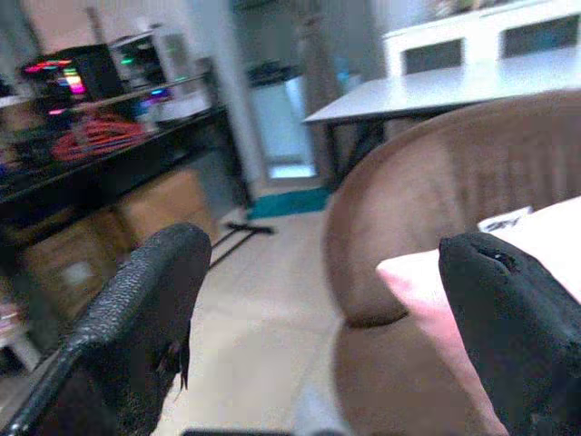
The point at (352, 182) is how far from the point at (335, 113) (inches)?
15.3 in

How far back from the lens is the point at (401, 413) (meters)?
0.574 m

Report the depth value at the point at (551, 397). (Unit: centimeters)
6.3 cm

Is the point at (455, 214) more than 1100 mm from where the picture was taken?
no

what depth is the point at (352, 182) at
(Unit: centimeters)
78.2 cm

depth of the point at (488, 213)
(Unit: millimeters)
763 mm

